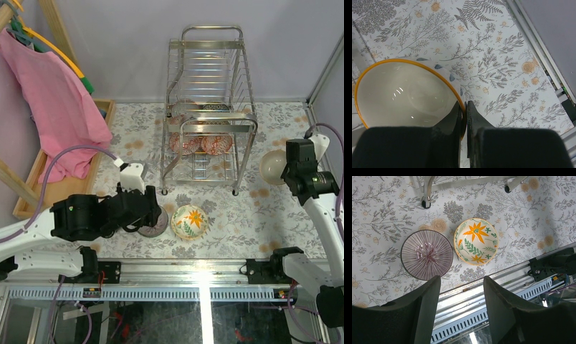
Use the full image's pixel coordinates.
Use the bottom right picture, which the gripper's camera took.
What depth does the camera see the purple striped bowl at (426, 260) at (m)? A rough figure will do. I'd say 0.35 m.
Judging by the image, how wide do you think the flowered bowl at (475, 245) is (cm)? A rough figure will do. It's about 12 cm across.
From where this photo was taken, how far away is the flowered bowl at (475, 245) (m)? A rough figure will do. Roughly 0.40 m.
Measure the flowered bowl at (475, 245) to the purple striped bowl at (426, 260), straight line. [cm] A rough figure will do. 15 cm
